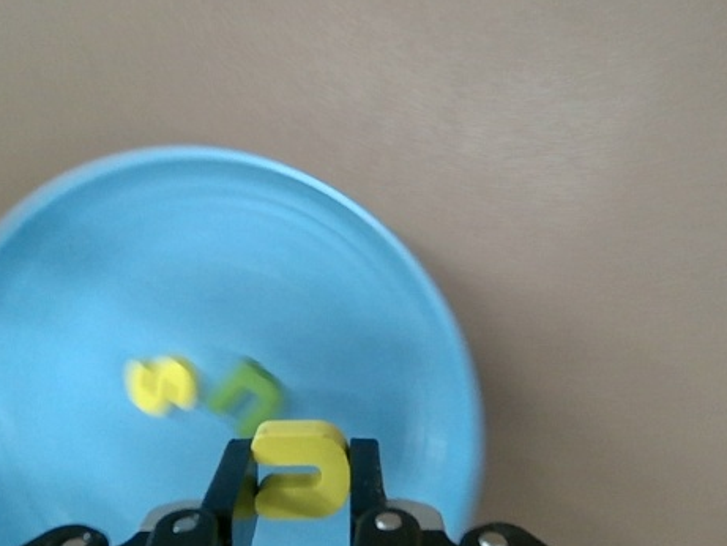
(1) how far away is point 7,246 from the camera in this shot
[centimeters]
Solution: 20.9
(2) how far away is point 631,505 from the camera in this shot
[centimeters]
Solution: 23.4
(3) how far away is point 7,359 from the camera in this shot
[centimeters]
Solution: 22.5
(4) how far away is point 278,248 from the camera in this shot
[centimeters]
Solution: 22.3
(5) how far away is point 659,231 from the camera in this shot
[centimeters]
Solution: 22.1
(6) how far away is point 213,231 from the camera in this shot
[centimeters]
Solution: 22.3
